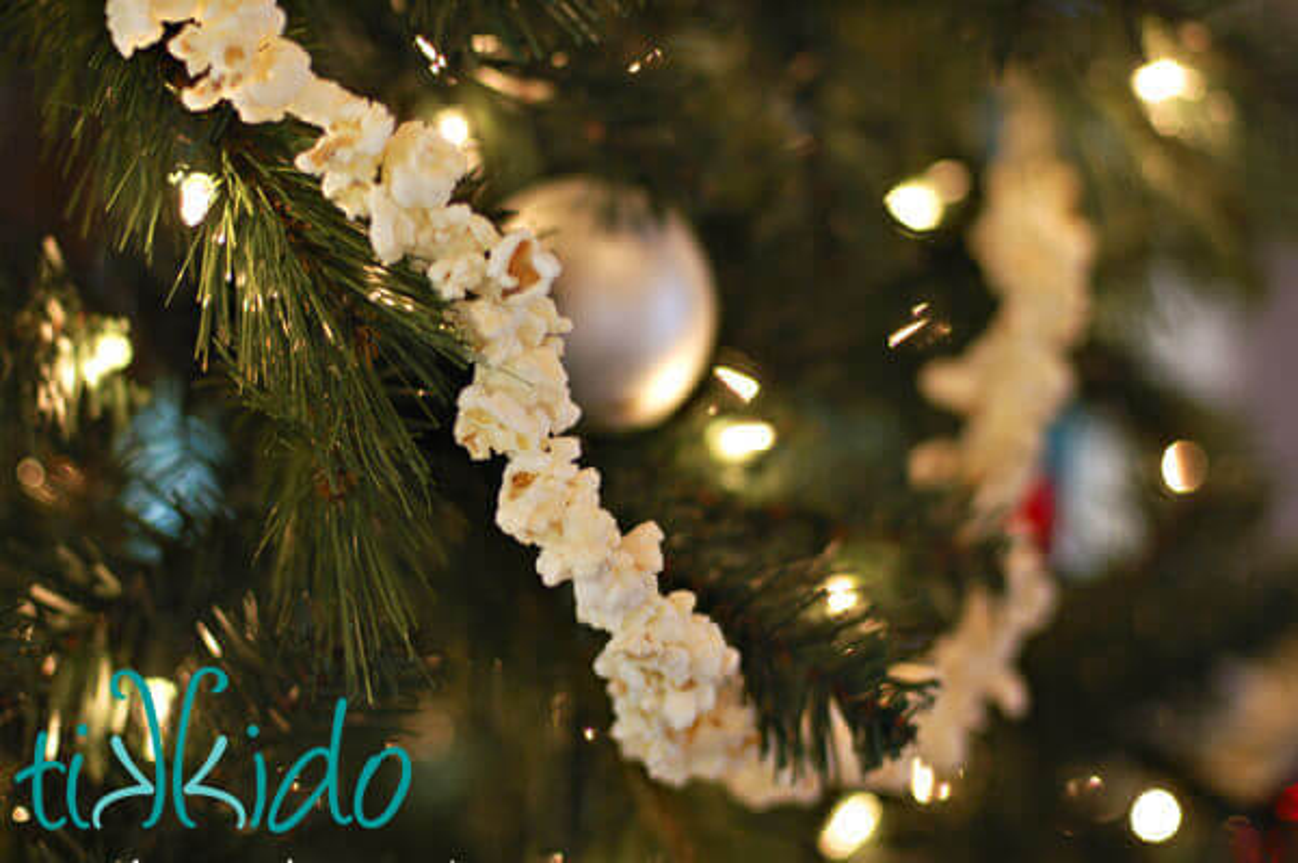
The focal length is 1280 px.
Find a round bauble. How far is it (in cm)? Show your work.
Pixel: (624, 299)
Opposite edges: (583, 178), (665, 416)
Size in pixels = sqrt((665 - 583)**2 + (416 - 178)**2) = 252 px
Real size ~ 6.3 cm
Depth = focal length * real size / size in pixels = 1280 * 6.3 / 252 = 32.0 cm
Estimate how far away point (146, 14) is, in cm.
22.5
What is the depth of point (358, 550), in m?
0.243
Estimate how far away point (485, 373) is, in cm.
23.9
